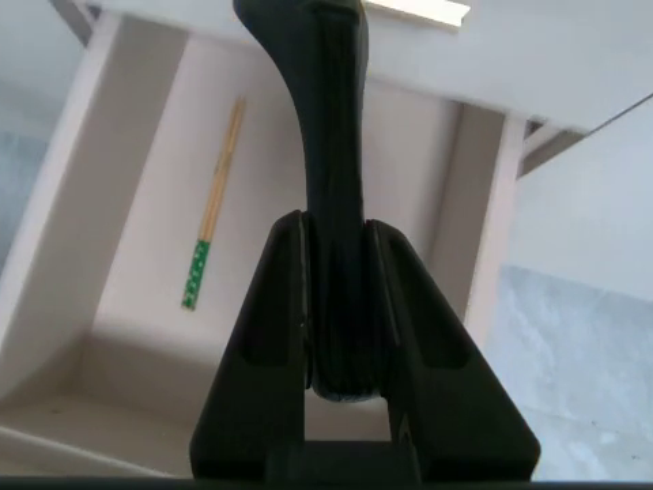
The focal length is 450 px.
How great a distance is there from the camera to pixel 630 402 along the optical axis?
2.877 ft

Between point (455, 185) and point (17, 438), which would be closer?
point (17, 438)

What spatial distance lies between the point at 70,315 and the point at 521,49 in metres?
0.422

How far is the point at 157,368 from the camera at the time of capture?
0.450m

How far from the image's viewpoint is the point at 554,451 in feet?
2.812

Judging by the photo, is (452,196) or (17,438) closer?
(17,438)

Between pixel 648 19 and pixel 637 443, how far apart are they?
90.2cm

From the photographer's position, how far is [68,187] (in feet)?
1.129

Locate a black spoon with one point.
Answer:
[327, 82]

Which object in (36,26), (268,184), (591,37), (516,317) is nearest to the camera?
(591,37)

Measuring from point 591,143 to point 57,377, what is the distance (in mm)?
523

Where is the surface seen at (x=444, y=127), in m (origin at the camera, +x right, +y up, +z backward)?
(0.131, 0.132, -0.506)

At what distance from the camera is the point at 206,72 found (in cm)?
50.6

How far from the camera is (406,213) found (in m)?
0.489

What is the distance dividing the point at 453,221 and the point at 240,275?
22.3 centimetres

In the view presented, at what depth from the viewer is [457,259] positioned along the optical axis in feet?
1.266

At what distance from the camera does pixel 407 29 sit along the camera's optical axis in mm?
280

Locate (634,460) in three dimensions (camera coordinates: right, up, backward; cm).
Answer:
(58.1, -40.8, -86.7)
